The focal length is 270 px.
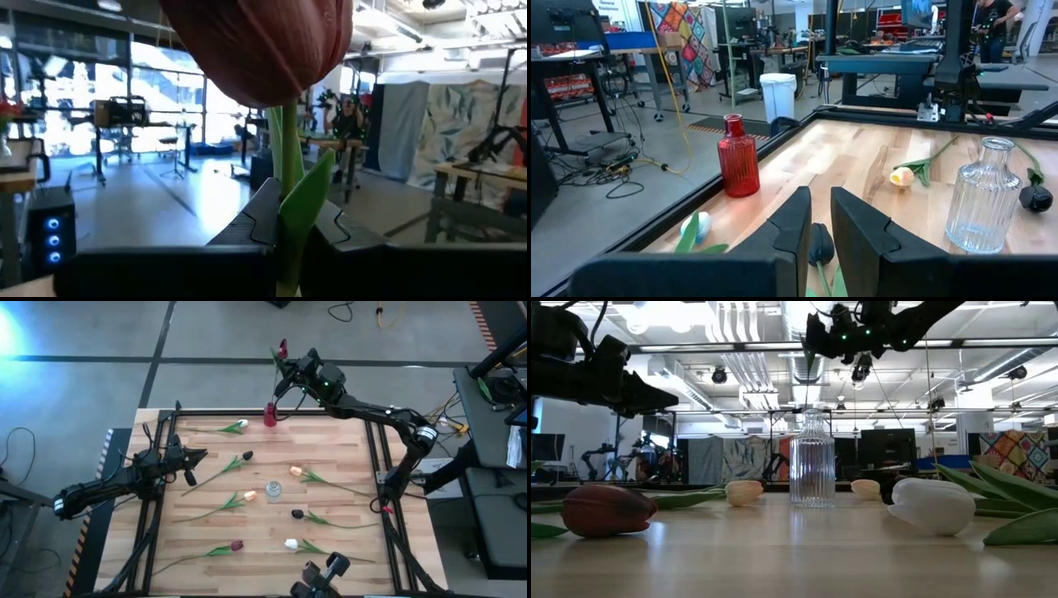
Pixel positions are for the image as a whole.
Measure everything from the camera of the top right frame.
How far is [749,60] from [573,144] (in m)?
2.643

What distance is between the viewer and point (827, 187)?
1.472ft

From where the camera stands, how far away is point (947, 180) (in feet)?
1.476

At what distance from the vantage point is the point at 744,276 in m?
0.035

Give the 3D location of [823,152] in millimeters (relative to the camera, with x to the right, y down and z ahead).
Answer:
(56, 3, 577)

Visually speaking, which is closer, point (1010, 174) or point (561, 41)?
point (1010, 174)

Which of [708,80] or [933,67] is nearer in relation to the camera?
[933,67]

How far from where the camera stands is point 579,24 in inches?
91.70

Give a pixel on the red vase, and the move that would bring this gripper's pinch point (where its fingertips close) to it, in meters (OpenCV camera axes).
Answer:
[737, 156], offset (-0.099, -0.011, 0.295)

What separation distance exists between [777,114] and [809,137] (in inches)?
104.45

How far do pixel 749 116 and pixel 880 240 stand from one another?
3.679m

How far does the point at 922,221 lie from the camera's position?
358 millimetres

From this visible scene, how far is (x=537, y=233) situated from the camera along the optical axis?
1610 mm

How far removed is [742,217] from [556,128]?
3.047 meters

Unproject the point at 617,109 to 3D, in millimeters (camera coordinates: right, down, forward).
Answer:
(-2597, -599, 3810)

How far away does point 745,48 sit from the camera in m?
4.234

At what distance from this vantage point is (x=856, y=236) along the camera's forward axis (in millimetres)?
74
